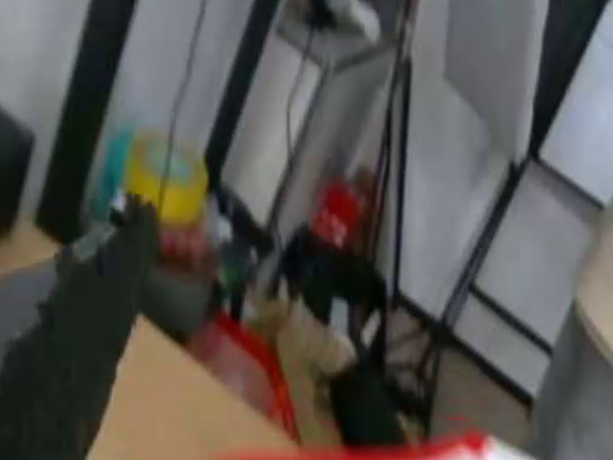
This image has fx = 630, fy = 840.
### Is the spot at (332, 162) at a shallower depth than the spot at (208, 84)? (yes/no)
no

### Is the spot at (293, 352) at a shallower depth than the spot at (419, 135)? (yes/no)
yes

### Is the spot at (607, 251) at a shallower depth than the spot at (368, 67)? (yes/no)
yes

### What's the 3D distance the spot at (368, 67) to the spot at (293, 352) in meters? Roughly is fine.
About 0.8 meters, straight-line.

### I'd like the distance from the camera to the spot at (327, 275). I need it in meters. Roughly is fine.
2.3 meters.

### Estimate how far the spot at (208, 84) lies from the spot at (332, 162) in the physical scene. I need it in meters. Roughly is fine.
They're about 1.1 meters apart.

